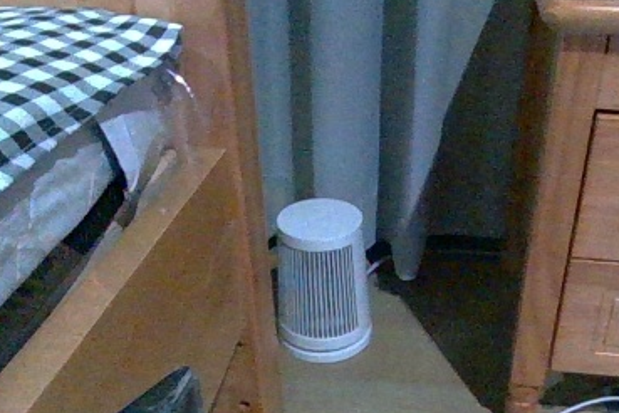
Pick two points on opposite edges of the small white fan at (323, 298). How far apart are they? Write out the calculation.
Actual span ≈ 22.0 cm
Edges: (322, 198), (325, 361)
Apparent span = √((325 - 322)² + (361 - 198)²) = 163 px
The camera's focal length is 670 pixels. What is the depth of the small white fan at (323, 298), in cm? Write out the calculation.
Distance = focal length · actual span / apparent span = 670 · 22.0 / 163 = 90.4 cm
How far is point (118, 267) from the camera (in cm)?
34.4
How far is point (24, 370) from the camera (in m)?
0.28
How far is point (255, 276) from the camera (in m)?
0.56
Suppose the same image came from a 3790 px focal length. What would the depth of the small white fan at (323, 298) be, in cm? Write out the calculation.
Distance = focal length · actual span / apparent span = 3790 · 22.0 / 163 = 511.5 cm
